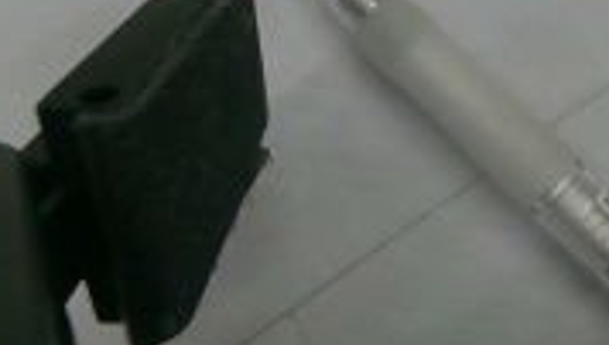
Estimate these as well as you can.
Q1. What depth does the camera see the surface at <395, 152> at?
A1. approximately 4.7in

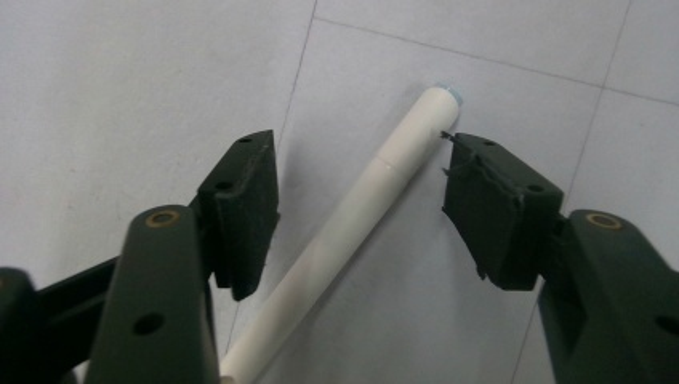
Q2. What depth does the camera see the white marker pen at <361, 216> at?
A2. approximately 4.1in

